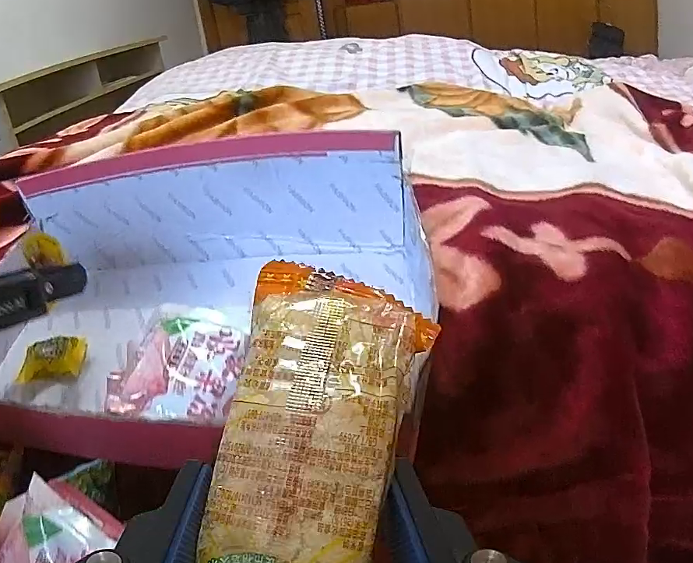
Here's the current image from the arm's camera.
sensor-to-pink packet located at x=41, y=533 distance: 129 millimeters.
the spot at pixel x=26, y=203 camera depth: 299 millimeters.
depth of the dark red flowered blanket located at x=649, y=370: 202 millimeters.
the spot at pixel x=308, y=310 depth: 121 millimeters.
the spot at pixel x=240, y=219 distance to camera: 307 millimeters.
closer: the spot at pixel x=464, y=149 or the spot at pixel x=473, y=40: The spot at pixel x=464, y=149.
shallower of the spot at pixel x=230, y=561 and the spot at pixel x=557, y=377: The spot at pixel x=230, y=561.
